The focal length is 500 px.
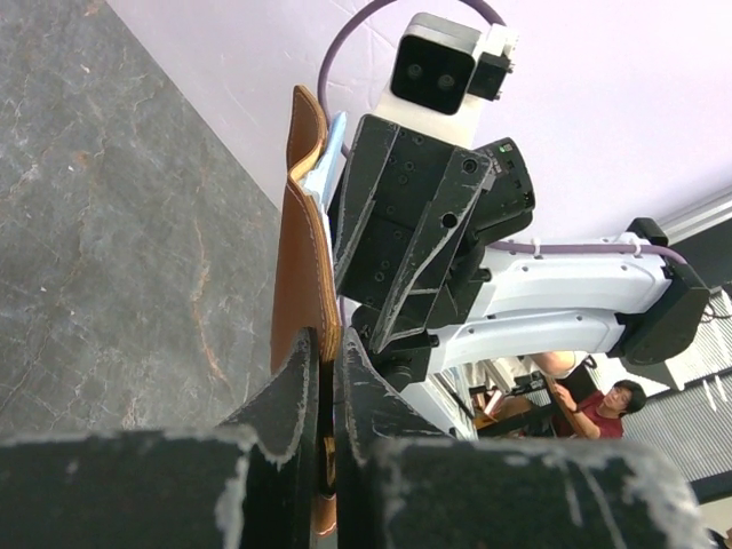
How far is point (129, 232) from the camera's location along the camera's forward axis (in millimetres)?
408

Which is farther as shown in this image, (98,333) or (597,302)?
(597,302)

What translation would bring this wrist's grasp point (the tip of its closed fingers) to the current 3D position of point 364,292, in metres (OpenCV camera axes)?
(0.010, -0.009, 0.135)

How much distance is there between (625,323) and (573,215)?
323mm

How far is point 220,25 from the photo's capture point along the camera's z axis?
61.7 cm

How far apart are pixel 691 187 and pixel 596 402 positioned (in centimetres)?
276.7

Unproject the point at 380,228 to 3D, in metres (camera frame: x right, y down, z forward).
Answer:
(0.007, -0.026, 0.280)

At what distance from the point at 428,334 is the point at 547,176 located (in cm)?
39.3

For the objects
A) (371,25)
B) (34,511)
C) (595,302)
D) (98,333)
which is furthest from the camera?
(371,25)

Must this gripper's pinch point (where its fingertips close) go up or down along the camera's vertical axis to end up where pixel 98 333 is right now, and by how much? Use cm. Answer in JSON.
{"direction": "down", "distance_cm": 2.2}

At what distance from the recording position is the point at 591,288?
0.44 meters

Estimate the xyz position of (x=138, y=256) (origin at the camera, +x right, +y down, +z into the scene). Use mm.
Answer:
(-191, -15, 403)

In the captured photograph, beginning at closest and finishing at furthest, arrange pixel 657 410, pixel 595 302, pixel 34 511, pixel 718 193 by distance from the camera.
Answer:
pixel 34 511, pixel 595 302, pixel 718 193, pixel 657 410

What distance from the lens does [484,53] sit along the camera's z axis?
0.870 feet

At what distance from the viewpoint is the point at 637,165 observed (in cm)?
72.6

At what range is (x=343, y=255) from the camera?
0.24 metres

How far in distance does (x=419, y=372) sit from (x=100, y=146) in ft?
1.18

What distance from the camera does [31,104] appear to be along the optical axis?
0.38 metres

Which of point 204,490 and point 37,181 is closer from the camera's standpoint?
point 204,490

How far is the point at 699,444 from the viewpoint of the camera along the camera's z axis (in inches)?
161.51

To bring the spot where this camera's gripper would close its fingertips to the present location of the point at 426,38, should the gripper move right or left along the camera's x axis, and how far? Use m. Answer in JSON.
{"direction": "right", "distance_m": 0.042}

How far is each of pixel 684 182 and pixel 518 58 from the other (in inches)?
12.49

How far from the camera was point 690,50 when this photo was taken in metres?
0.64

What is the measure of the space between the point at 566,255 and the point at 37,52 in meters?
0.49

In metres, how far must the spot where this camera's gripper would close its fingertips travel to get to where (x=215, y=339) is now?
0.32

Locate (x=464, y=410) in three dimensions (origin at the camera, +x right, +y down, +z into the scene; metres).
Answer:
(0.206, 0.287, 1.056)
